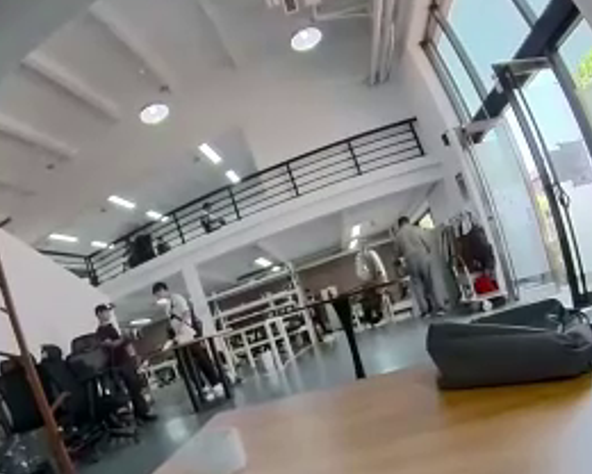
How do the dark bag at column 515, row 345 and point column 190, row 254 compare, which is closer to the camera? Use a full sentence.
The nearer to the camera, of the dark bag at column 515, row 345 and point column 190, row 254, is the dark bag at column 515, row 345.
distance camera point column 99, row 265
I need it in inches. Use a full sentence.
Measured from the camera, point column 99, row 265 is 232.1in away.
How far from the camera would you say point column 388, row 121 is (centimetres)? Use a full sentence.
From the viewpoint of this photo, point column 388, row 121 is 683.7cm away.
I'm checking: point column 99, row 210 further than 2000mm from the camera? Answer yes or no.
yes
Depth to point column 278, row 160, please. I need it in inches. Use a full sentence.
Point column 278, row 160 sits 256.7in from the camera.
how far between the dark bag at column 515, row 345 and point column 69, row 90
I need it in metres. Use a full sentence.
The distance from the dark bag at column 515, row 345 to point column 69, row 90 is 6.305m.
